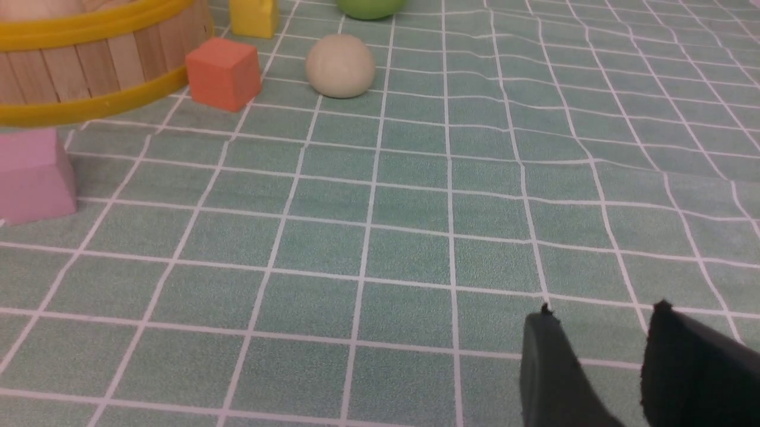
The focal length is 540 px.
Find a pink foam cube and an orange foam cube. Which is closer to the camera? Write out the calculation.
Pink foam cube: at (38, 182), depth ~ 28.6 cm
Orange foam cube: at (222, 63), depth ~ 37.7 cm
Compare the depths: 28.6 < 37.7
Closer: pink foam cube
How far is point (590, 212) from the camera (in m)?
0.324
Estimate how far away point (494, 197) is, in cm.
33.0
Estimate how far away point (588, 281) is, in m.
0.281
